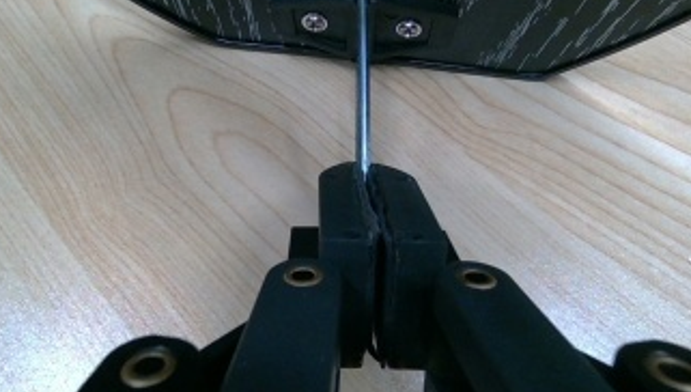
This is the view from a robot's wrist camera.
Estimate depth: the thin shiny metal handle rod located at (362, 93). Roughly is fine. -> 0.10 meters
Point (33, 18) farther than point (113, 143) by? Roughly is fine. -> 0.02 meters
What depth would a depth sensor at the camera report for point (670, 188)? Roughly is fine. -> 0.13 meters
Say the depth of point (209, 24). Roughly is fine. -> 0.13 meters
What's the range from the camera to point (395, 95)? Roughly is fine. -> 0.14 meters
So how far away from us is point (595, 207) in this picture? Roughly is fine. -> 0.12 meters
